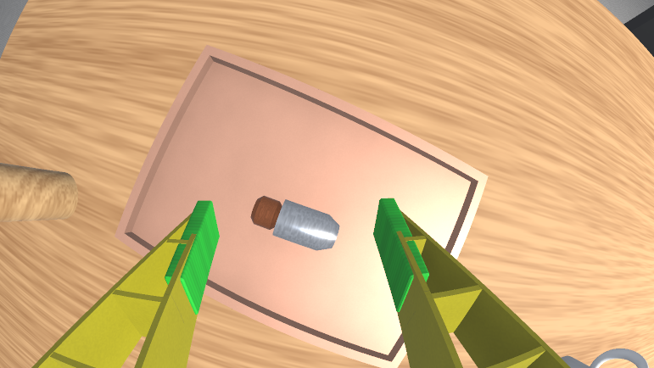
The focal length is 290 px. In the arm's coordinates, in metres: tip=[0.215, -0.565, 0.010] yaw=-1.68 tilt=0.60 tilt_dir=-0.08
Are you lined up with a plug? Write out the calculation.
Plug: pixel (296, 223)
Going straight down, the gripper lands at: (297, 214)
Error right in the picture ≈ 0.000 m
Error up in the picture ≈ -0.005 m
Picture right, in the arm's axes = (cos(yaw), sin(yaw)) = (cos(-1.68), sin(-1.68)) = (-0.109, -0.994)
Picture up, in the arm's axes = (-sin(yaw), cos(yaw)) = (0.994, -0.109)
Move = error right × picture right + error up × picture up = 0.000 × (-0.109, -0.994) + (-0.005) × (0.994, -0.109) = (-0.005, 0.001) m
New position = tip + move = (0.215, -0.565) + (-0.005, 0.001) = (0.210, -0.564) m
Length of the move = √((-0.005)² + 0.001²) = 0.005 m
Lined up (within 0.02 m)? 0.005 < 0.02, so yes
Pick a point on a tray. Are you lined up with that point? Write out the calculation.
Tray: pixel (311, 163)
Going straight down, the gripper lands at: (297, 214)
Error right in the picture ≈ 0.008 m
Error up in the picture ≈ 0.028 m
Picture right, in the arm's axes = (cos(yaw), sin(yaw)) = (cos(-1.68), sin(-1.68)) = (-0.109, -0.994)
Picture up, in the arm's axes = (-sin(yaw), cos(yaw)) = (0.994, -0.109)
Move = error right × picture right + error up × picture up = 0.008 × (-0.109, -0.994) + 0.028 × (0.994, -0.109) = (0.027, -0.011) m
New position = tip + move = (0.215, -0.565) + (0.027, -0.011) = (0.242, -0.576) m
Length of the move = √(0.027² + (-0.011)²) = 0.029 m
Lined up (within 0.02 m)? 0.029 ≥ 0.02, so no
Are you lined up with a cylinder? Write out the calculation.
Cylinder: pixel (23, 193)
Going straight down, the gripper lands at: (297, 214)
Error right in the picture ≈ -0.161 m
Error up in the picture ≈ 0.007 m
Picture right, in the arm's axes = (cos(yaw), sin(yaw)) = (cos(-1.68), sin(-1.68)) = (-0.109, -0.994)
Picture up, in the arm's axes = (-sin(yaw), cos(yaw)) = (0.994, -0.109)
Move = error right × picture right + error up × picture up = -0.161 × (-0.109, -0.994) + 0.007 × (0.994, -0.109) = (0.025, 0.159) m
New position = tip + move = (0.215, -0.565) + (0.025, 0.159) = (0.240, -0.406) m
Length of the move = √(0.025² + 0.159²) = 0.161 m
Lined up (within 0.02 m)? 0.161 ≥ 0.02, so no
